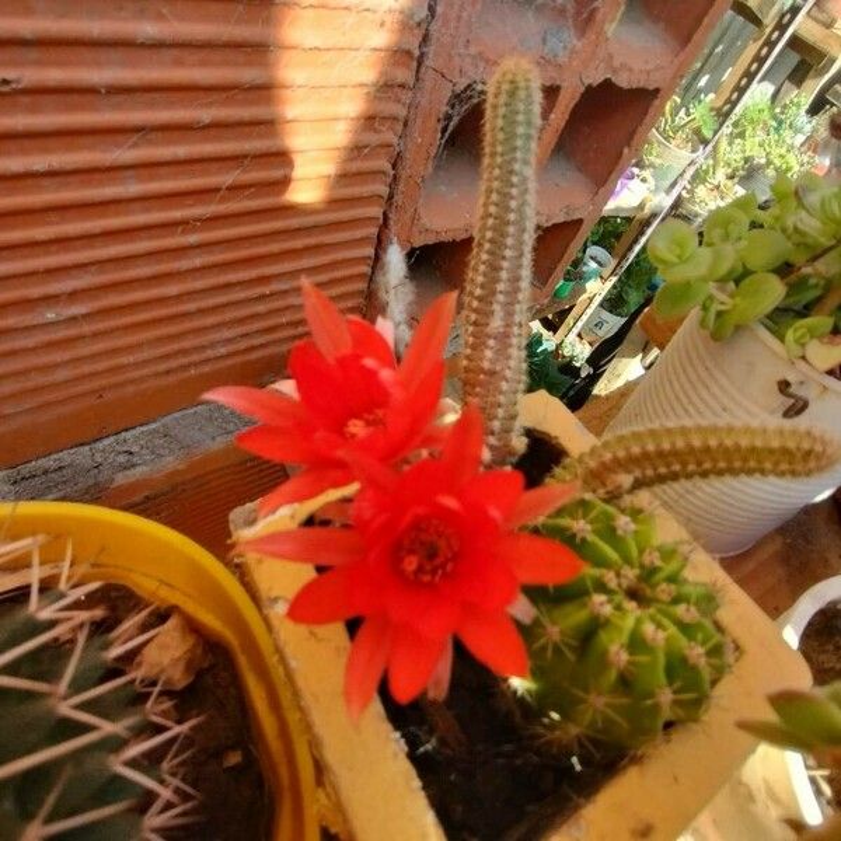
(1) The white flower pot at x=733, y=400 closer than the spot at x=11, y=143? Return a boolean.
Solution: false
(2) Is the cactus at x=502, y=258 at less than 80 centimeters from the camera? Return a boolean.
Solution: true
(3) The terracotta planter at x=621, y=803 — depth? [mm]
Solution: 328
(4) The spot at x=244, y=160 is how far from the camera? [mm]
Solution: 440
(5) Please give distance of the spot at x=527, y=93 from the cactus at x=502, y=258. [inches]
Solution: 2.0
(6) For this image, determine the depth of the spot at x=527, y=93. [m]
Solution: 0.346
